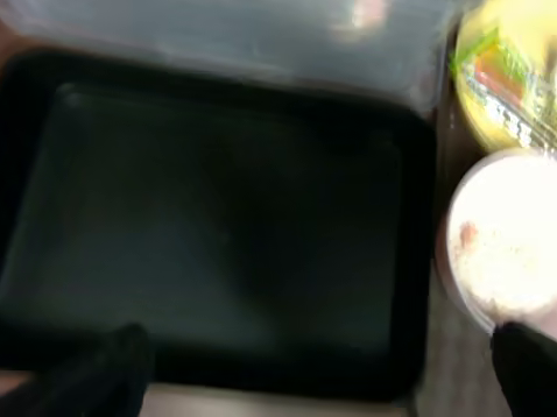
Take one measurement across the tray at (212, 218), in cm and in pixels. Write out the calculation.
Physical span ≈ 19.2 cm
Edge pixels: (176, 381), (204, 79)
Apparent span = √((204 - 176)² + (381 - 79)²) = 303 px
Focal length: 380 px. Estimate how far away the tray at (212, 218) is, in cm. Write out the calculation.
Distance = focal length × physical span / apparent span = 380 × 19.2 / 303 = 24.1 cm
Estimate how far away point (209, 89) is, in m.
0.254
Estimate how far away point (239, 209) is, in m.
0.259
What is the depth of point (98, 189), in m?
0.251
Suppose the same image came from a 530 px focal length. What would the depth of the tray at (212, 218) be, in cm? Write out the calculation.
Distance = focal length × physical span / apparent span = 530 × 19.2 / 303 = 33.6 cm
